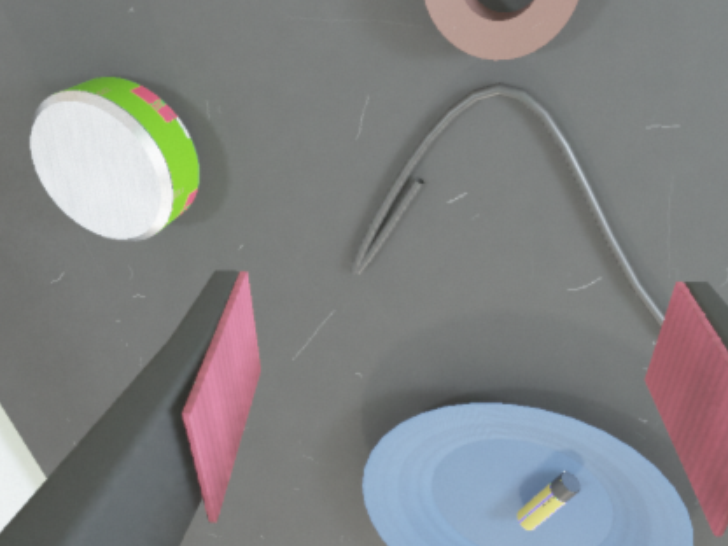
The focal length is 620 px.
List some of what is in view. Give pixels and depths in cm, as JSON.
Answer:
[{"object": "plate", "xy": [478, 492], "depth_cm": 41.5}, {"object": "battery", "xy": [548, 501], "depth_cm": 37.9}, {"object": "can", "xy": [114, 158], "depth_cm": 32.4}]

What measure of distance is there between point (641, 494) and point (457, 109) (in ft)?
0.818

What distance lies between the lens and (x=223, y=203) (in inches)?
14.23

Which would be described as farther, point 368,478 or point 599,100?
point 368,478

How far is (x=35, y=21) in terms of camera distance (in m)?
0.338

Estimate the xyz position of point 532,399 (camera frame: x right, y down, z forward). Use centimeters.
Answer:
(10.0, 7.5, 36.4)

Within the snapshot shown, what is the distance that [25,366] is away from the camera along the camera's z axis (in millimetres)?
512

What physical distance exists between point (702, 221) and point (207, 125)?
0.252m

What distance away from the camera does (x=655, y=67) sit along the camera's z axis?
251mm

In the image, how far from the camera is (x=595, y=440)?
1.122ft

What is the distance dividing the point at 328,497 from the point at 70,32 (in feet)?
1.162

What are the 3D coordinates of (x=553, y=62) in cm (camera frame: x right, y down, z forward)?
(8.2, -9.1, 26.3)

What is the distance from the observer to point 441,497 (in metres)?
0.430

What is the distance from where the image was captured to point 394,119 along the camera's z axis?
0.986 feet

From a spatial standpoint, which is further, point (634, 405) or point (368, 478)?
point (368, 478)

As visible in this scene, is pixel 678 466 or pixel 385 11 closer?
pixel 385 11

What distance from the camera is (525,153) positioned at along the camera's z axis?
28.8 centimetres

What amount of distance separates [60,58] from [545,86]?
25.7cm
